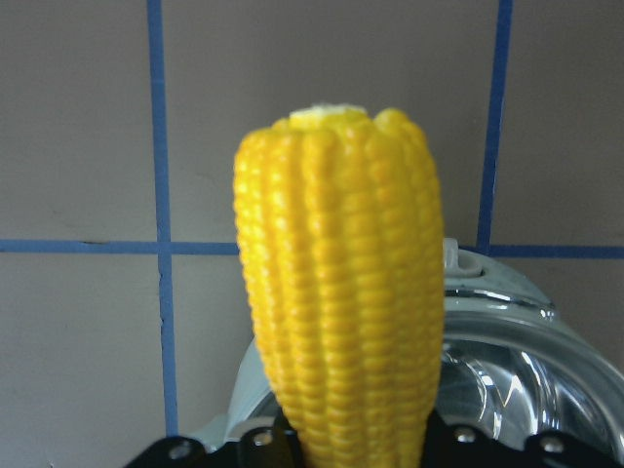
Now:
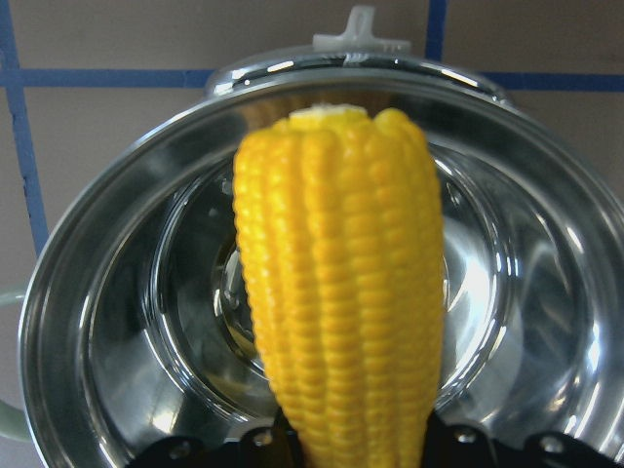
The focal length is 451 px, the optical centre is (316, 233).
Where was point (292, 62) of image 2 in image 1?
hidden
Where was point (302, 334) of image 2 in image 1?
moved
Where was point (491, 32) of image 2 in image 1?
[528, 217]
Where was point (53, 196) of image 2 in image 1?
[183, 334]
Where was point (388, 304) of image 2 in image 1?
moved
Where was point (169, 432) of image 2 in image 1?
out of view
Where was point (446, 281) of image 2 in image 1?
[500, 413]
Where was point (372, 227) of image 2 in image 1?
moved
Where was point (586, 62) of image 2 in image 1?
[603, 238]
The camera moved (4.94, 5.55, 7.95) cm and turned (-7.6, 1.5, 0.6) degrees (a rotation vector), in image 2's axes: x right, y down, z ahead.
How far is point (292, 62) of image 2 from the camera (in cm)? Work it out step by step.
Match in image 1: hidden, so can't triangulate
Depth ≈ 13.4 cm
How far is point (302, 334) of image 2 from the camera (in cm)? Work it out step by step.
Match in image 1: it moved, so can't triangulate
Depth ≈ 10.0 cm
